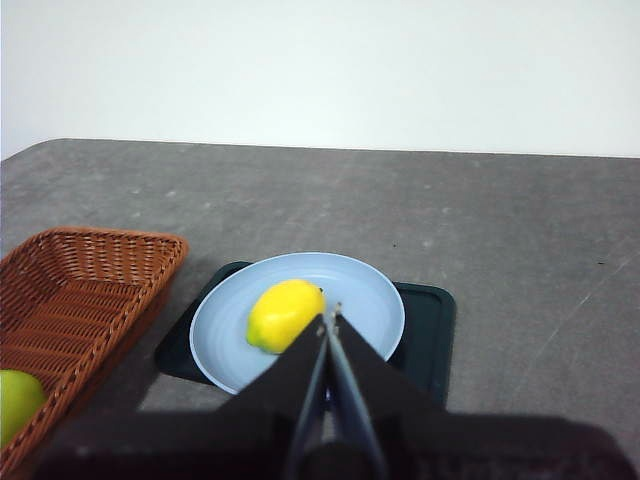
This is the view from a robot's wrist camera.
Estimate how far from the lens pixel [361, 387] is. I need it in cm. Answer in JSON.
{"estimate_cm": 8.7}
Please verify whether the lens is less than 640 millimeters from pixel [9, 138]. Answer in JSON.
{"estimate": false}
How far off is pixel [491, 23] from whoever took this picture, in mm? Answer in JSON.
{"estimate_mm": 627}
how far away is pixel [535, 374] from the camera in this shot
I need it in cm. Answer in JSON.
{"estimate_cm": 38.0}
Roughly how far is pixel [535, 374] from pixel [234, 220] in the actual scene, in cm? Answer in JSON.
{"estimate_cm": 41.1}
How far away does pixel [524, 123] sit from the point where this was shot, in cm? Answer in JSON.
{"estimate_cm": 69.2}
